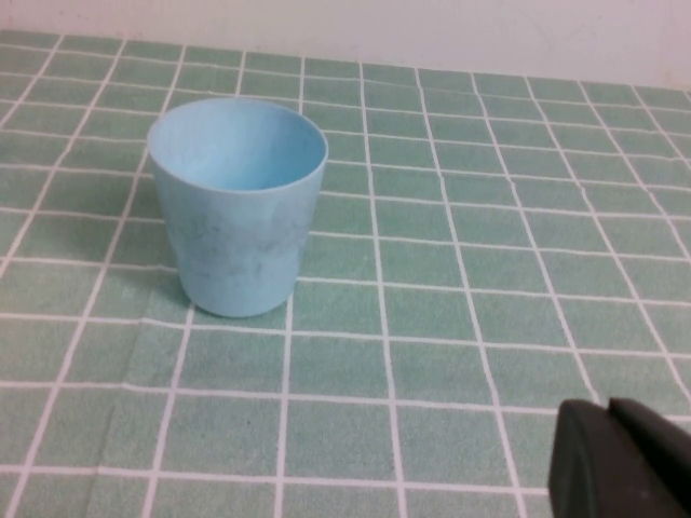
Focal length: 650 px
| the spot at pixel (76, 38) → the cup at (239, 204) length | 15 inches |
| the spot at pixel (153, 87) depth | 20 inches |
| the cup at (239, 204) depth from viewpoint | 11 inches |
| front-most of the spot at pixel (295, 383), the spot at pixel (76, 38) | the spot at pixel (295, 383) |
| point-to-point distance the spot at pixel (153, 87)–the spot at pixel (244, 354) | 11 inches |
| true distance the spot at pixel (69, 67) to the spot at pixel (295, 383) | 14 inches |
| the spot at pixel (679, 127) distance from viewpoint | 22 inches |
